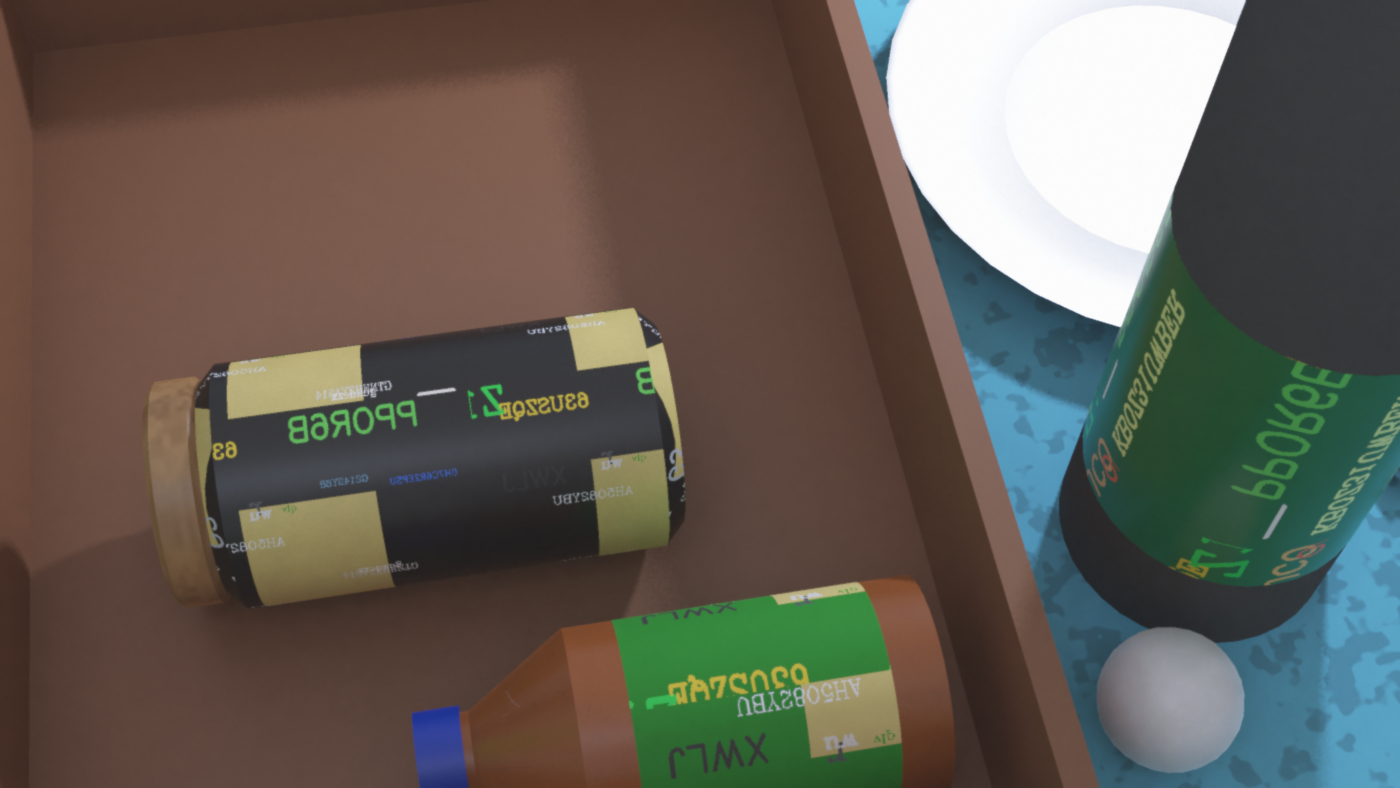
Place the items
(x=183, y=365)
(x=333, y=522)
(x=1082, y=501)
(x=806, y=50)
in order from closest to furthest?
(x=333, y=522)
(x=1082, y=501)
(x=183, y=365)
(x=806, y=50)

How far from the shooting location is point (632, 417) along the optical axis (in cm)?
54.5

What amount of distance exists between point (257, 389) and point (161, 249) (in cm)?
14.1

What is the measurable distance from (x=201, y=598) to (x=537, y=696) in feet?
0.368

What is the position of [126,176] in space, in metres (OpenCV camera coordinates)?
(-0.207, -0.079, 0.678)

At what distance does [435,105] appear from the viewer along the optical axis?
700 mm

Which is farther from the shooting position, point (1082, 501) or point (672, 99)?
point (672, 99)

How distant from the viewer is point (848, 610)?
525mm

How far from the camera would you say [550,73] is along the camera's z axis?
2.328ft

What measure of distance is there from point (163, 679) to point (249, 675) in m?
0.026

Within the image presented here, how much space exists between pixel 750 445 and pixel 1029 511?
0.094m

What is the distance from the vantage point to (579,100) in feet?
2.306

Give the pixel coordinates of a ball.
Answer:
(1170, 699)

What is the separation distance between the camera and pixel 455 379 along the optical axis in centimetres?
54.6

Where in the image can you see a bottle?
(716, 701)

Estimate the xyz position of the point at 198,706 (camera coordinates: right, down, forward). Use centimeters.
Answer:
(-15.2, 9.5, 56.9)

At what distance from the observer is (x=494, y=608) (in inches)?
23.20

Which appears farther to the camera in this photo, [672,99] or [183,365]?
[672,99]

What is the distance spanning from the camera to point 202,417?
0.540 meters
